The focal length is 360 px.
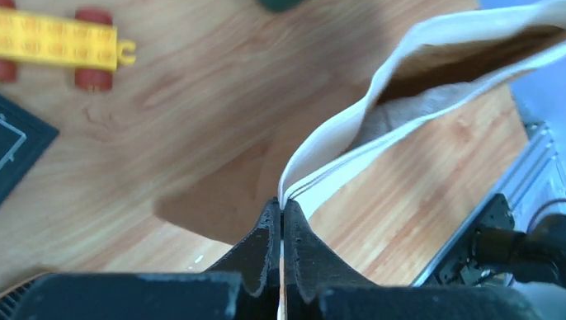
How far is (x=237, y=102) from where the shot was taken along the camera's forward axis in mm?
361

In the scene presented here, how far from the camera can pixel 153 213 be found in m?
0.32

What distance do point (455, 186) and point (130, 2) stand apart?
1.577ft

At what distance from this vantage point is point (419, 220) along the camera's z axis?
0.49 meters

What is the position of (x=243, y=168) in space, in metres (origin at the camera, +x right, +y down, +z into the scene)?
(-0.040, 0.009, 0.361)

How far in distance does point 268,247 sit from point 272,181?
283mm

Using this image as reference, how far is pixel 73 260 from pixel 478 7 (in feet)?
2.16

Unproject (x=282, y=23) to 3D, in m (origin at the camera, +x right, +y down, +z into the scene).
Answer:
(0.000, -0.150, 0.392)

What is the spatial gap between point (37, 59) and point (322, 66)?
276mm

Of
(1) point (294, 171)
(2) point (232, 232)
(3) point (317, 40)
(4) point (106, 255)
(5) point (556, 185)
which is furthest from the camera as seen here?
(5) point (556, 185)

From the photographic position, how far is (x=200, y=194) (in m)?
0.34

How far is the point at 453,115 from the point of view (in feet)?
1.74

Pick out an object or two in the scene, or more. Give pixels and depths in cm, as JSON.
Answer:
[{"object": "yellow toy cart", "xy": [37, 38], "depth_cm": 25.6}]

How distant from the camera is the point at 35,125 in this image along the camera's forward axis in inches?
10.14

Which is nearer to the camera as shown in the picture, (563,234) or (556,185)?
(563,234)

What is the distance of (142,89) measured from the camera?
0.32 m

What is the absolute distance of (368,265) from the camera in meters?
0.44

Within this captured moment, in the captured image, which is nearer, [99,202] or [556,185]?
[99,202]
